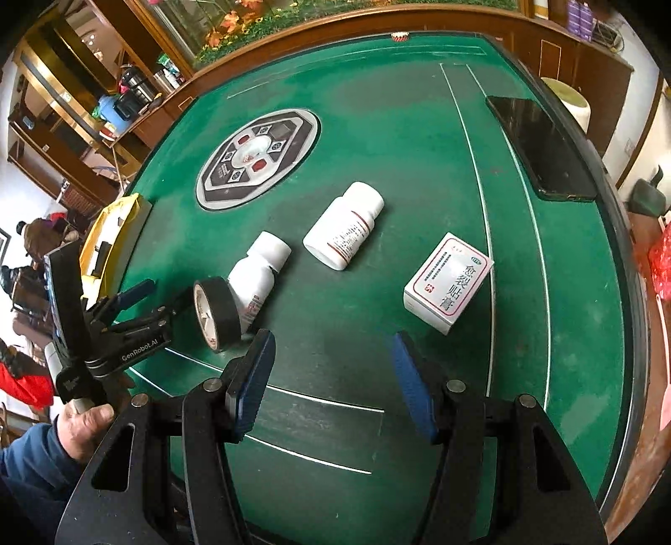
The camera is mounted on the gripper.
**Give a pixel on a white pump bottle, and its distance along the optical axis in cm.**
no white pump bottle visible

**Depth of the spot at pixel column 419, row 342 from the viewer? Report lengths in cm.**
15.3 centimeters

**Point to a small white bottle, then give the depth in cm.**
column 258, row 279, 18.2 centimeters

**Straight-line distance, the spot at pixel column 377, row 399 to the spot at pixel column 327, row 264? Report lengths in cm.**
9.9 centimeters

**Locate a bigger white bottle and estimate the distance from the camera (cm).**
column 344, row 227, 16.7 centimeters

